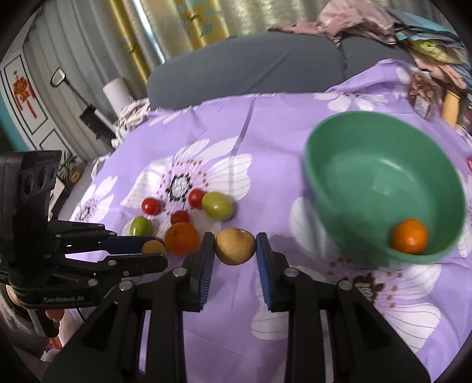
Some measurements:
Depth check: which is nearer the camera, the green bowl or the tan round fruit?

the tan round fruit

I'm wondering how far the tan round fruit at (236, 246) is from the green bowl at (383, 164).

approximately 0.25 meters

